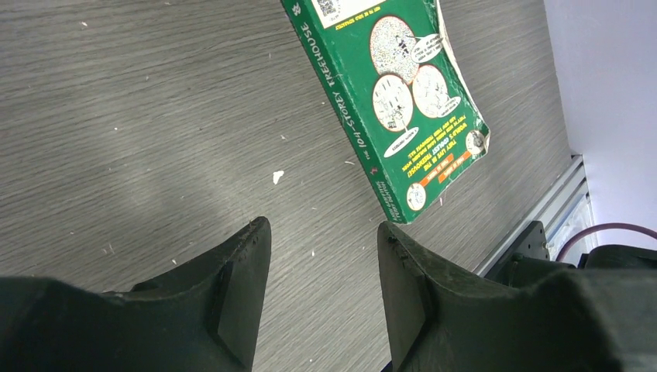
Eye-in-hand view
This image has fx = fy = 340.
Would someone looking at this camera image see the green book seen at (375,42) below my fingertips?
No.

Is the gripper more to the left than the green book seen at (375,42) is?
Yes.

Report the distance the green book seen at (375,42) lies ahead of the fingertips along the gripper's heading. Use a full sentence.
For the fingertips to be even with the green book seen at (375,42), the arm must advance 162 mm.

